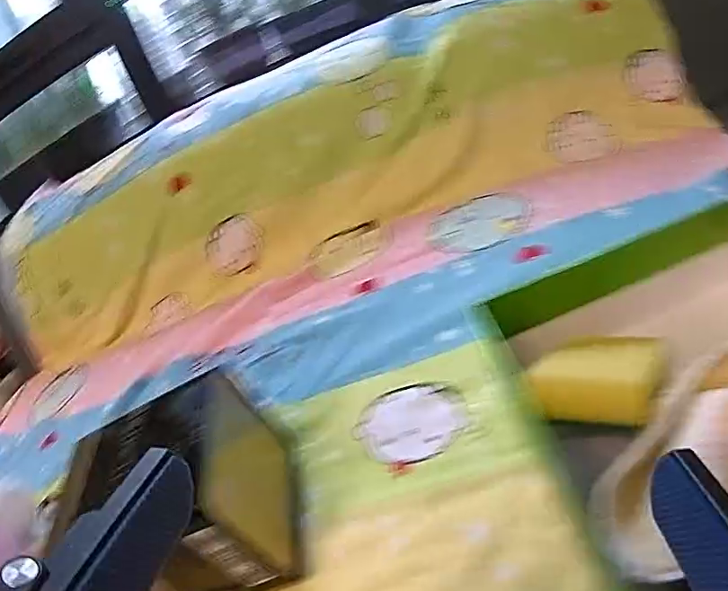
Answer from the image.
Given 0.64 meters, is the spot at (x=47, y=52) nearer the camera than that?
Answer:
No.
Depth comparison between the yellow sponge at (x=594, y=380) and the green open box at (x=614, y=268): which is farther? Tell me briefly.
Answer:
Farther: the green open box
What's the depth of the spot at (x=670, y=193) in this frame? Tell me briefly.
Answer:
Somewhere near 0.444 meters.
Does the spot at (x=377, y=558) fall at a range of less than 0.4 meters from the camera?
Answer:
Yes.
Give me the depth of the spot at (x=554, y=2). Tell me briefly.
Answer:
Looks like 0.554 meters.
